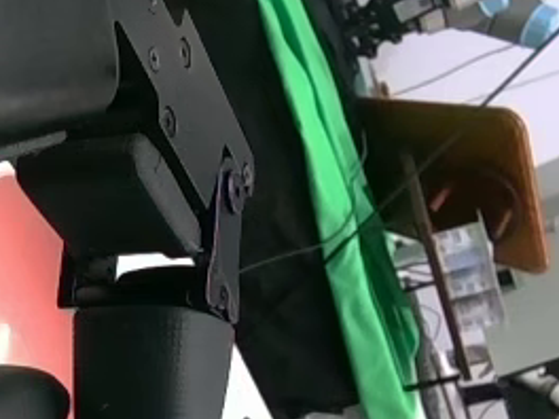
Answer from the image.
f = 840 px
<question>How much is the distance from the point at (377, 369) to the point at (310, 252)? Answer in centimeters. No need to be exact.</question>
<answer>21 centimeters.</answer>
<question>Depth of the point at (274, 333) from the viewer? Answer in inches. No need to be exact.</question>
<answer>43 inches.</answer>
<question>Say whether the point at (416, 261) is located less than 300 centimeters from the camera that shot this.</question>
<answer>Yes.</answer>
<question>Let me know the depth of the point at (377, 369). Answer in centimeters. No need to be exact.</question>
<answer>114 centimeters.</answer>
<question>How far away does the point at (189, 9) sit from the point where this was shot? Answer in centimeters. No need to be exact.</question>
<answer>88 centimeters.</answer>
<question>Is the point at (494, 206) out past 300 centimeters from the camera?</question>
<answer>No.</answer>
